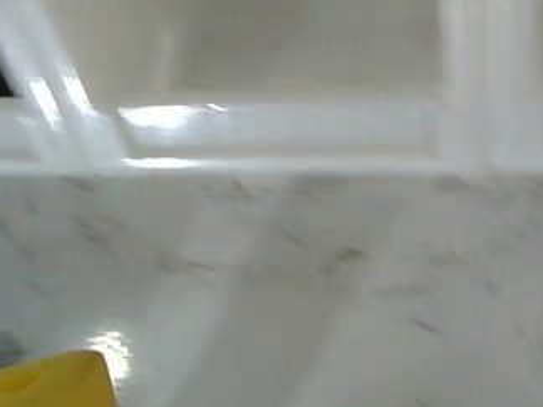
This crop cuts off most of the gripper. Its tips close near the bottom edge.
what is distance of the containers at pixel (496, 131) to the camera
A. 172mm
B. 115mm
A.
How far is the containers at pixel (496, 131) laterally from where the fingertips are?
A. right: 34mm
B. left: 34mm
A.
